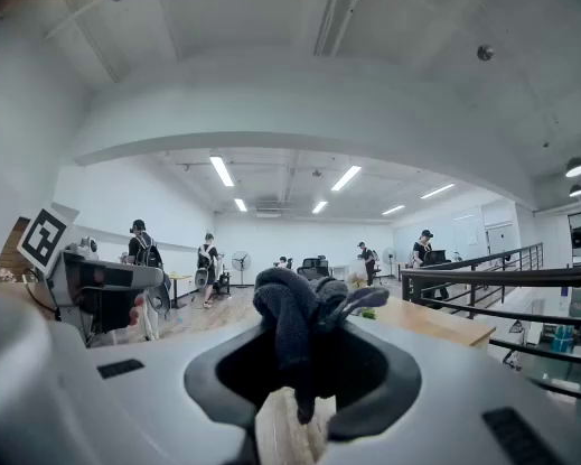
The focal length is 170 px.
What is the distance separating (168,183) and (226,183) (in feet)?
4.968

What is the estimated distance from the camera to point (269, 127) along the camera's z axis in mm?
1239

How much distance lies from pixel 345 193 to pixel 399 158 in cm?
404.2

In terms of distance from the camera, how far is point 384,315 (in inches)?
37.48

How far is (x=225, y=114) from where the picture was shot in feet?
4.013

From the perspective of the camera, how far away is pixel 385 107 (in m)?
1.441

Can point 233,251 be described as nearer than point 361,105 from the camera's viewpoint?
No

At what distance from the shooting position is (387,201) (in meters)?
5.410

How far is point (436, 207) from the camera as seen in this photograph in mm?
4531

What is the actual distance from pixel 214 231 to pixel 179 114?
508.5cm

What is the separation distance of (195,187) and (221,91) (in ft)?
13.004

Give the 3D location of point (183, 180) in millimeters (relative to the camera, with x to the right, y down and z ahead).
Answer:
(-2957, -1384, 4169)

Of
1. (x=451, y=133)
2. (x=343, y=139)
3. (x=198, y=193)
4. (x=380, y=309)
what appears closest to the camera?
(x=380, y=309)

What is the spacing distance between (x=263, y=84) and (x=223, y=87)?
0.384m

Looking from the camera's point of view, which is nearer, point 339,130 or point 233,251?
point 339,130

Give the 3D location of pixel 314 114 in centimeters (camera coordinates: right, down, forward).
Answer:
(19.1, -104.5, 130.6)

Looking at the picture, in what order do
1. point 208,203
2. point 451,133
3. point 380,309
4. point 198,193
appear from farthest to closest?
point 208,203
point 198,193
point 451,133
point 380,309

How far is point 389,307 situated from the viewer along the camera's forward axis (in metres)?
1.088

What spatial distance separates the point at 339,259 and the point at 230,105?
5570mm

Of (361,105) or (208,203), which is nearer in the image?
(361,105)

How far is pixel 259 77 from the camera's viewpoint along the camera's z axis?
1.321m

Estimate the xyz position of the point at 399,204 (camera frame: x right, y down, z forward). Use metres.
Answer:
(3.921, -1.018, 5.354)

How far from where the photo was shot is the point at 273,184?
4.917m
